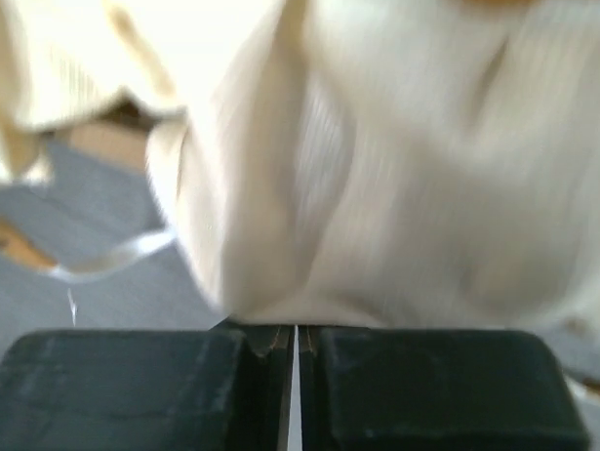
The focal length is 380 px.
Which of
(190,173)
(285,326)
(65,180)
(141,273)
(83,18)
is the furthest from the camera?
(65,180)

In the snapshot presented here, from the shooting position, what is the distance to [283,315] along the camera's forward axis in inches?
3.61

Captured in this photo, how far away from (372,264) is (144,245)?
16.3 centimetres

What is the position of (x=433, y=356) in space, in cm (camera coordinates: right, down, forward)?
(1.2, 1.2, 3.4)

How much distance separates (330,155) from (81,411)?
0.319 feet

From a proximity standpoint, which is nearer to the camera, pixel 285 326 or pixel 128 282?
pixel 285 326

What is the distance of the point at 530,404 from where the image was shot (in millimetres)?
31

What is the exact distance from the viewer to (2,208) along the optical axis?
0.279 metres

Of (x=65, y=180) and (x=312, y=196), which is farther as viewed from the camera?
(x=65, y=180)

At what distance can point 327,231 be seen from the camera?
116mm

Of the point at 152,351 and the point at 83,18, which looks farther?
the point at 83,18

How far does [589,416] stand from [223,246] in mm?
159

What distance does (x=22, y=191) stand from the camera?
0.270 meters

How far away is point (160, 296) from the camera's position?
228 mm

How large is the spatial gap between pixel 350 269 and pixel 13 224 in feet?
0.907

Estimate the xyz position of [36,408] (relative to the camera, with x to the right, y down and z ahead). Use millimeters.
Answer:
(-21, 15, 31)

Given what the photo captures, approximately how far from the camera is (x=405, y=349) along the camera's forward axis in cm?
3.4

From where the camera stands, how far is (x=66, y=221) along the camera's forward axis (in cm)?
25.5

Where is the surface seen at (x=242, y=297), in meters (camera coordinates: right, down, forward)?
(-0.016, 0.019, 0.103)

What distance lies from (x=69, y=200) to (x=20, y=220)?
54mm

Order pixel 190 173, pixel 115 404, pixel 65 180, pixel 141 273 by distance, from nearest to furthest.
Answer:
1. pixel 115 404
2. pixel 190 173
3. pixel 141 273
4. pixel 65 180

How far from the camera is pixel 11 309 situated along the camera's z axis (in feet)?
0.929

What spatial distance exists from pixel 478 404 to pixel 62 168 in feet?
0.937
